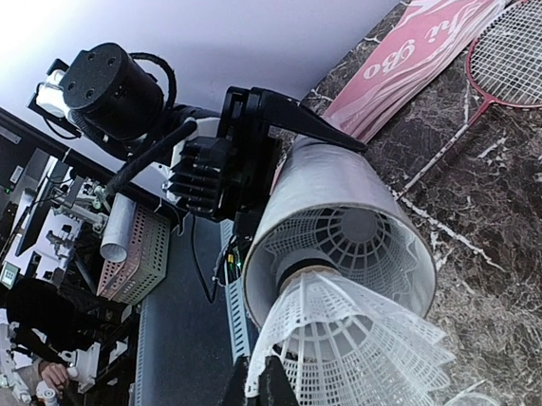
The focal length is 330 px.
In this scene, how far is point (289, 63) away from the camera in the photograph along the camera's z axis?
2.165 ft

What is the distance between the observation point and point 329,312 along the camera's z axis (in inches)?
4.07

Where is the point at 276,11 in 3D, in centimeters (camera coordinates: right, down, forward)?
(1.5, -38.9, 58.6)

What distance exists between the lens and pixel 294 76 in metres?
0.680

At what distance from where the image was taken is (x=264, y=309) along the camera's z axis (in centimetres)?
12.0

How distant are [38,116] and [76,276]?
128.08 inches

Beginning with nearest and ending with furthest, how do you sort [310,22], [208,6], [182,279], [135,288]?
[208,6] → [310,22] → [182,279] → [135,288]

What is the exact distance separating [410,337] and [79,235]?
4094 mm

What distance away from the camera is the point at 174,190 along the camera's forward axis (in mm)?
150

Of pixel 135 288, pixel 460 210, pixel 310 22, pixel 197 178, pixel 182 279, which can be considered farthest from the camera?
pixel 135 288

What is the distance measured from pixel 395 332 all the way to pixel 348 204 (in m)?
0.048

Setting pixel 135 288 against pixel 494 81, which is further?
pixel 135 288

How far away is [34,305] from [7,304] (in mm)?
251

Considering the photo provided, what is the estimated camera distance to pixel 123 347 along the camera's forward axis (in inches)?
30.20

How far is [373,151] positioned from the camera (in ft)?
1.451

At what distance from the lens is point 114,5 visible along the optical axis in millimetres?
509

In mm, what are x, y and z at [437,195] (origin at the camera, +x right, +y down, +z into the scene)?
(185, -8, 331)

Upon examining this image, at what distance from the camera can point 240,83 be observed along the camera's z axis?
671 millimetres

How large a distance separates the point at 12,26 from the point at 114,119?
0.598 metres

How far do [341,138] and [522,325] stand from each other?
21.9 cm

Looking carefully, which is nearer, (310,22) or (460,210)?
(460,210)

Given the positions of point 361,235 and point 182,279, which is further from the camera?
point 182,279

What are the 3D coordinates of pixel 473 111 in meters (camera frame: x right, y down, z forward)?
(0.247, -0.111, 0.334)
